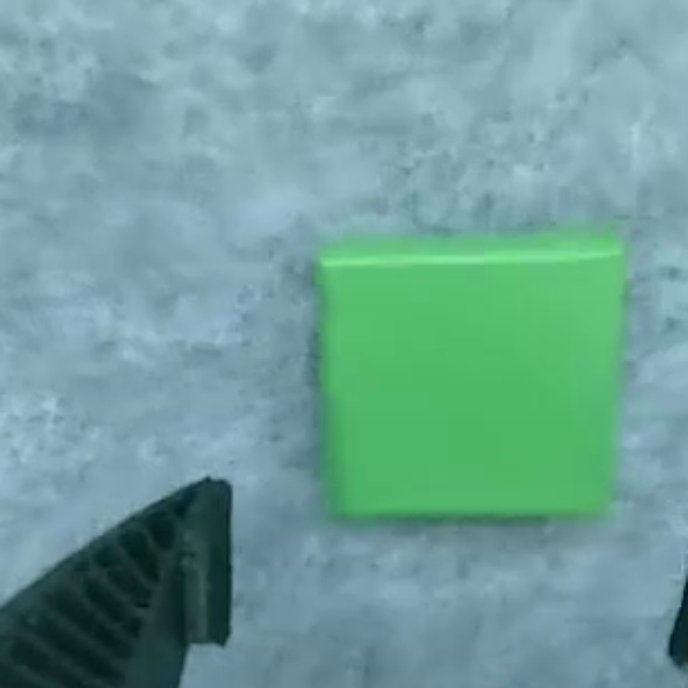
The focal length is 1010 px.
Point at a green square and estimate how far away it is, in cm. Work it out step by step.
Pixel: (465, 348)
Edges: (321, 379), (617, 373)
Size in the image = √((617 − 321)² + (379 − 373)²) = 296 px
Real size ≈ 3.5 cm
Depth = focal length × real size ÷ size in the image = 1010 × 3.5 ÷ 296 = 11.9 cm
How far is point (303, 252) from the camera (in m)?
0.12
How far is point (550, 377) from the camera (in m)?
0.12
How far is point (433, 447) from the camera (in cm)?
12.1
